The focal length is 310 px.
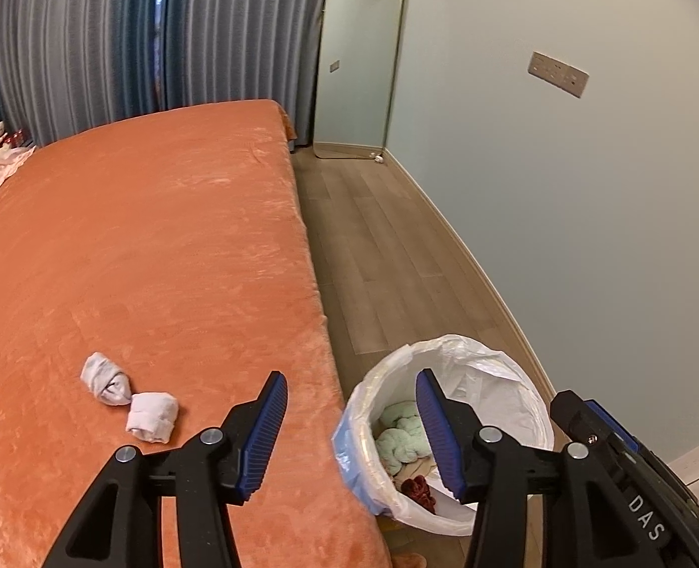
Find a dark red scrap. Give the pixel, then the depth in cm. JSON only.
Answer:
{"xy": [419, 488], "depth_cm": 36.3}

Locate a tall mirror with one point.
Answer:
[359, 70]

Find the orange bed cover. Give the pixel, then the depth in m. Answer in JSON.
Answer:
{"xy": [148, 220], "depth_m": 0.534}

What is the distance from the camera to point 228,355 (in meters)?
0.366

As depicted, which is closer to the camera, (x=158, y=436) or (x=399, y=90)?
(x=158, y=436)

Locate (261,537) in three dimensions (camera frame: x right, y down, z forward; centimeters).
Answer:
(-8.9, 25.2, 22.1)

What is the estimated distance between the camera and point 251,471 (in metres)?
0.074

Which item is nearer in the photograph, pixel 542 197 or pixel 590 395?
pixel 590 395

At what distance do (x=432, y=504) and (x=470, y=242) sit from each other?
115.2cm

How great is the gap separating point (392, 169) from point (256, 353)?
177.8cm

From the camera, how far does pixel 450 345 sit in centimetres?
39.0

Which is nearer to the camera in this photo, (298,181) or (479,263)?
(479,263)

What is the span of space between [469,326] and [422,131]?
1.092m

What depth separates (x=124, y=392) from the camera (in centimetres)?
28.0

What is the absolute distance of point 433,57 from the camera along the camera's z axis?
4.148 ft

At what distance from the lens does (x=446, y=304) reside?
116.9 centimetres

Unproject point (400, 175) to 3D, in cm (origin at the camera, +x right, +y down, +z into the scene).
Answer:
(31.2, -67.7, 181.7)

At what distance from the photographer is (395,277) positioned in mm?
1226

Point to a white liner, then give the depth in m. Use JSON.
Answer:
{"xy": [469, 355], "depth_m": 0.386}

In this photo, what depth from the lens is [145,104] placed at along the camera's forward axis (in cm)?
133.7

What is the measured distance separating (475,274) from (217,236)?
107.1cm
